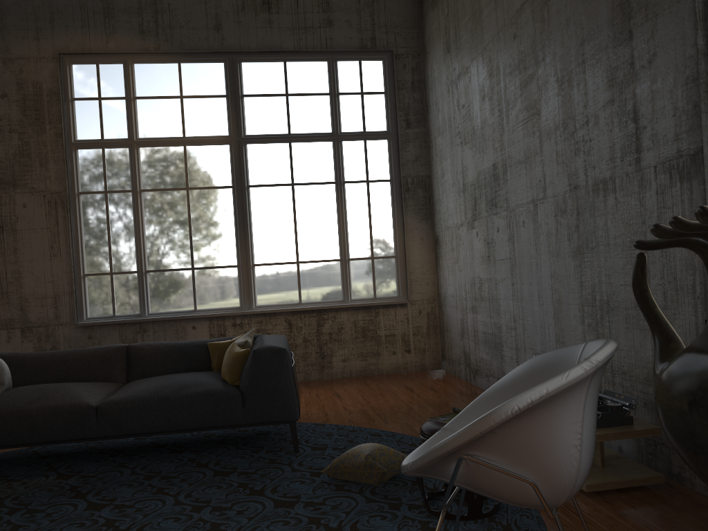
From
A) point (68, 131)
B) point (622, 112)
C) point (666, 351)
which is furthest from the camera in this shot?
point (68, 131)

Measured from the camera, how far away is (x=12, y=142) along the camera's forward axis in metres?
7.56

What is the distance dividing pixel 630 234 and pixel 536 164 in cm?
143

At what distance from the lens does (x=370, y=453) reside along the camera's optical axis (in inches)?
152

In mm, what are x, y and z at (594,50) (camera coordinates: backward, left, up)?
(-4134, -1625, 1582)

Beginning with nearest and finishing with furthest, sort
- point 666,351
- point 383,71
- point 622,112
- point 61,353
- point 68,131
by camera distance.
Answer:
point 666,351 → point 622,112 → point 61,353 → point 68,131 → point 383,71

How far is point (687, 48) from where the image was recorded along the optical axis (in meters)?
3.26

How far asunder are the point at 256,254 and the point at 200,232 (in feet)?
2.52

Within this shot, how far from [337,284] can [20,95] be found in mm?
4594

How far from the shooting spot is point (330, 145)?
26.9 ft

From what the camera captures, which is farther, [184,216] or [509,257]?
[184,216]

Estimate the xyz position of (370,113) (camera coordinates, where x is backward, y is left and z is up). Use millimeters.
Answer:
(-8271, -229, 2324)

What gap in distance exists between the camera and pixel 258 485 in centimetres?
399

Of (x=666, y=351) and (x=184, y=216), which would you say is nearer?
(x=666, y=351)

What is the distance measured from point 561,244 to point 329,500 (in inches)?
104

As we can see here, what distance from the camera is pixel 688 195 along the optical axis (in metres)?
3.32

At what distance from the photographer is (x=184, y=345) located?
5.50 metres

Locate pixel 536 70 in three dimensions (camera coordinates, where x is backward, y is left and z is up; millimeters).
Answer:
(-5008, -1489, 1758)

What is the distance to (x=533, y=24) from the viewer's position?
500cm

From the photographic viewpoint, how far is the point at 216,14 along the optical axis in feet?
26.0

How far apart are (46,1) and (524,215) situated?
6.43m

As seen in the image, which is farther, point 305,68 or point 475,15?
point 305,68

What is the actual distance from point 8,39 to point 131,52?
1.46 meters
